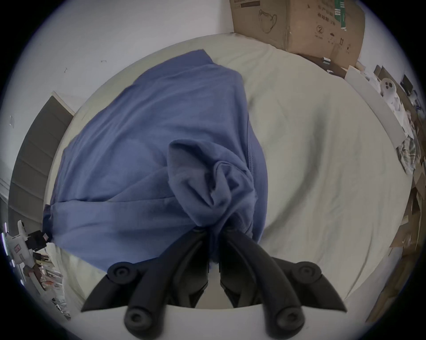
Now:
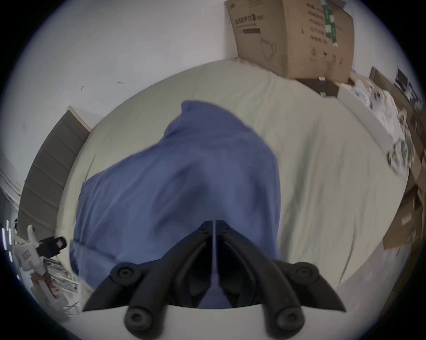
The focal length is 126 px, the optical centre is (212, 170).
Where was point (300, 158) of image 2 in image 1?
[310, 131]
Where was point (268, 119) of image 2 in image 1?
[264, 82]
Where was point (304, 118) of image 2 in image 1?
[310, 87]
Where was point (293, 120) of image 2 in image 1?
[298, 87]
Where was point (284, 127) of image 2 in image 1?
[286, 92]
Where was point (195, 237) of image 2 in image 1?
on the gripper
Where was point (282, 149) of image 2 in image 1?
[285, 116]
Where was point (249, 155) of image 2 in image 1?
[235, 120]
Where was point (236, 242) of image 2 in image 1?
on the gripper
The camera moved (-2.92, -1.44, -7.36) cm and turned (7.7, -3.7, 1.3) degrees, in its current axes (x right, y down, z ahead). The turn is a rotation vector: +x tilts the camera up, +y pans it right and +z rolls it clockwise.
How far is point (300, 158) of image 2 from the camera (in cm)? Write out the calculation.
Match in image 1: (310, 131)
Lens distortion: too large to triangulate
Depth: about 19.6 cm
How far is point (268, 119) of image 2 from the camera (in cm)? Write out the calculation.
Match in image 1: (264, 82)
Lens distortion: too large to triangulate
Depth: about 26.1 cm
